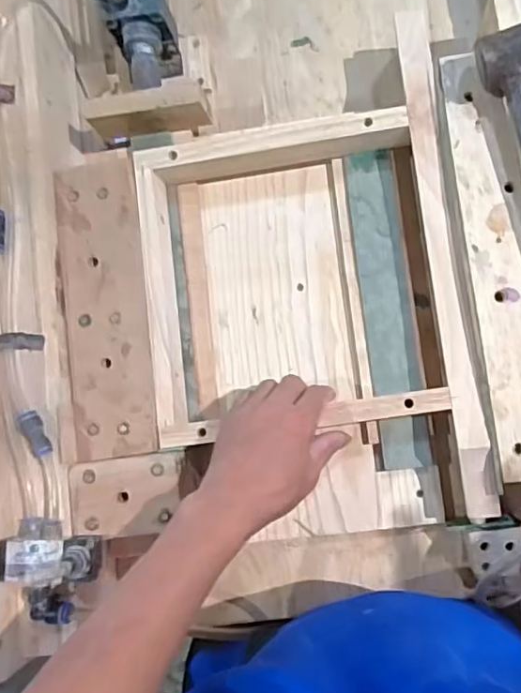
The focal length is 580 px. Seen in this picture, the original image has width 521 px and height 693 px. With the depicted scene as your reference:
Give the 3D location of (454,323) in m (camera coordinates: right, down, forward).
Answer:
(0.178, -0.021, 0.509)

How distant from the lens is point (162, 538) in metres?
0.441

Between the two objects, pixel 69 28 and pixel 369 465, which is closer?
pixel 369 465

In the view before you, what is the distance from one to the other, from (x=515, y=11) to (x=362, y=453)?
442 mm

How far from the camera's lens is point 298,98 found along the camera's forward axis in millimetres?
633

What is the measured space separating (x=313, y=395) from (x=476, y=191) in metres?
0.239

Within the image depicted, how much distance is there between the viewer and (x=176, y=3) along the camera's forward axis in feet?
2.197

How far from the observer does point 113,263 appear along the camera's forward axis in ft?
1.889

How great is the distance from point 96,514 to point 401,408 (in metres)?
0.287

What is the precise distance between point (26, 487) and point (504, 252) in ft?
1.556

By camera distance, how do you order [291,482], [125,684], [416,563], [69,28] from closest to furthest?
[125,684] → [291,482] → [416,563] → [69,28]

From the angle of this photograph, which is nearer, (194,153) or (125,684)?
(125,684)

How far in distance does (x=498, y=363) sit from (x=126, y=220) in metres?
0.375

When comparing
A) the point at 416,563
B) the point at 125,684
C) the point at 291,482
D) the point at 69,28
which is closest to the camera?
the point at 125,684

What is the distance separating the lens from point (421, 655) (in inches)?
14.02

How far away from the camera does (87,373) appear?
561 mm

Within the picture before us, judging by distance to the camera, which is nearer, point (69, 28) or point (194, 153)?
point (194, 153)

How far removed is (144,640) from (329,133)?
0.448m

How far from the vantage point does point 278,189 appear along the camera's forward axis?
613 mm

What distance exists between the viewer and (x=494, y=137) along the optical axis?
0.514m

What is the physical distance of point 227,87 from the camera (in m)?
0.648

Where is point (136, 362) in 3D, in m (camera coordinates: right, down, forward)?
(-0.112, 0.015, 0.558)

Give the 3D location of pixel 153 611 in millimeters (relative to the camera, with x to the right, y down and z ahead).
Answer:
(-70, 179, 401)
